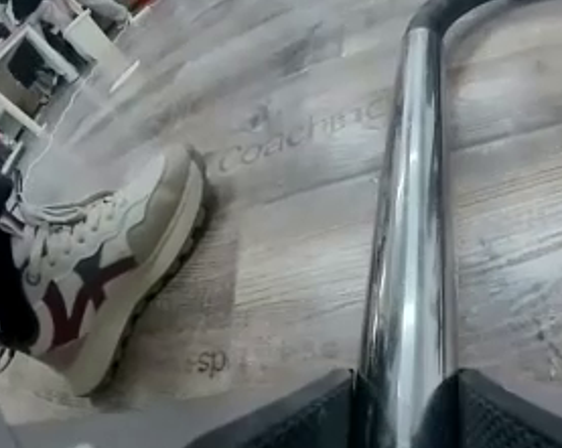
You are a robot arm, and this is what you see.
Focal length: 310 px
Measured from the camera, point x=508, y=317 is 4.7 inches away.
Measured point to point, point x=506, y=215 and point x=508, y=193 are 0.6 inches apart.
From the lens, point x=506, y=215 is about 5.5 inches away.
Relative to the camera, point x=508, y=193 sits at a depth of 5.7 inches.
As the crow flies, point x=532, y=292 to point x=479, y=282 is 1.1 inches.
The vector from point x=550, y=335 to point x=522, y=280 has a length of 1.3 inches.
Comparing how far point x=550, y=335 and point x=479, y=282 are from the camera, the farther is point x=479, y=282.
